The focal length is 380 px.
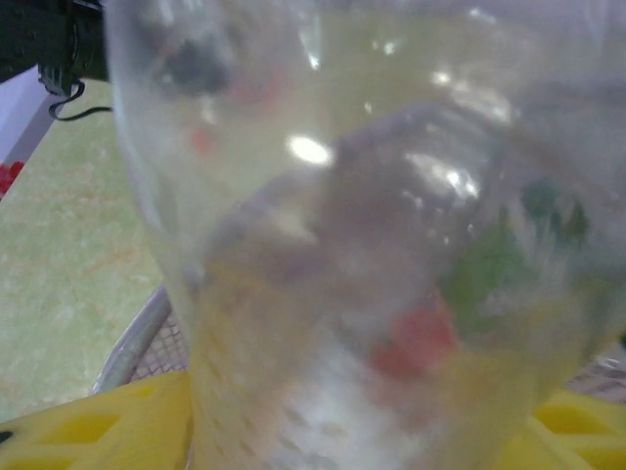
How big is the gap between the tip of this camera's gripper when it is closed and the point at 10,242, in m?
0.61

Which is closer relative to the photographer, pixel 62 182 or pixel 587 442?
pixel 587 442

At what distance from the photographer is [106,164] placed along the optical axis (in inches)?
20.72

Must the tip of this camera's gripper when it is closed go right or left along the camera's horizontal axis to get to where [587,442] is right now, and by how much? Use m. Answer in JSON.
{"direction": "right", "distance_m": 0.040}

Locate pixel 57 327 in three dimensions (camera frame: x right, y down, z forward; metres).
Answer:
(-0.316, 0.112, 0.461)

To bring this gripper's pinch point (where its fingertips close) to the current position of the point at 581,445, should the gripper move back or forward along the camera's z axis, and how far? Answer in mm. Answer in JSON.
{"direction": "back", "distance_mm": 36}

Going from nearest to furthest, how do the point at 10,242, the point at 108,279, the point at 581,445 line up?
the point at 581,445, the point at 108,279, the point at 10,242

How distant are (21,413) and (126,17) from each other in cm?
44.6

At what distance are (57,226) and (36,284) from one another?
8.0 centimetres

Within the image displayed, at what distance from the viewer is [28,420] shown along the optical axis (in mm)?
68

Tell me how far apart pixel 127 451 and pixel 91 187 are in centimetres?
54.3

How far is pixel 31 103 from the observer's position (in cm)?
61.5

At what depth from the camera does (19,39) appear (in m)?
0.26

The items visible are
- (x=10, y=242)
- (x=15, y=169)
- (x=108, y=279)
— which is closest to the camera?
(x=108, y=279)

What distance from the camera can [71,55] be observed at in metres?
0.29

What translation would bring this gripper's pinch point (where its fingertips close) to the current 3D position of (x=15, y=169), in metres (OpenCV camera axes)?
(-0.495, -0.144, 0.525)

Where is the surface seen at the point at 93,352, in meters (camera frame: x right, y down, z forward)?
(-0.258, 0.135, 0.437)

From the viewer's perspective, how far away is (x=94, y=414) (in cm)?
7.1

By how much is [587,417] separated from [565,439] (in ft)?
0.04

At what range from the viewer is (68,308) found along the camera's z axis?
18.33 inches

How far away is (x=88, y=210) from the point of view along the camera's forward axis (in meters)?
0.51

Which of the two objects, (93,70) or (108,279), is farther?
(108,279)

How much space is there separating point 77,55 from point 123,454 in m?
0.32

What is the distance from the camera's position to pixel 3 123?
591 mm

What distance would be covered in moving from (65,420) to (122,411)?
0.01 meters

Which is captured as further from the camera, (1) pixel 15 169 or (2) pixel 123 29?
(1) pixel 15 169

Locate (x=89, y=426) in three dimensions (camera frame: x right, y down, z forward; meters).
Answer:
(-0.043, 0.036, 0.072)
